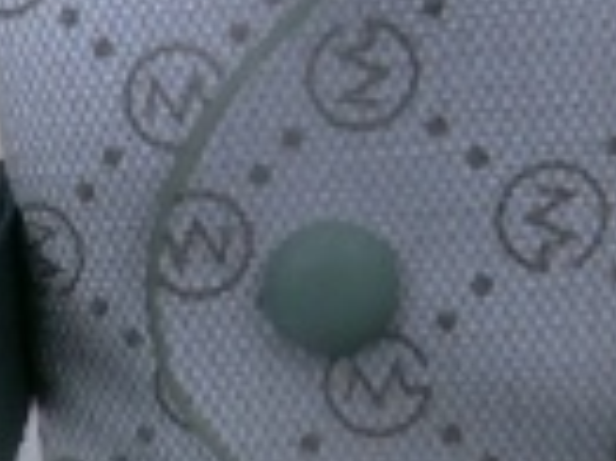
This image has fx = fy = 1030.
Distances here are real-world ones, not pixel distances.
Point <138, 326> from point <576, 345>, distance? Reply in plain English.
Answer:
Approximately 1.3 in.
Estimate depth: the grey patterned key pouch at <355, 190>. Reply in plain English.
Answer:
Estimated at 3.0 in.
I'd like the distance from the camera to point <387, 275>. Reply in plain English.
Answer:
Roughly 3.1 in from the viewpoint.
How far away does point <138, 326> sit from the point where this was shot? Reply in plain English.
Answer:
3.2 in.
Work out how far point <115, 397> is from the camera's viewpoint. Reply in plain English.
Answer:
Its depth is about 3.3 in.
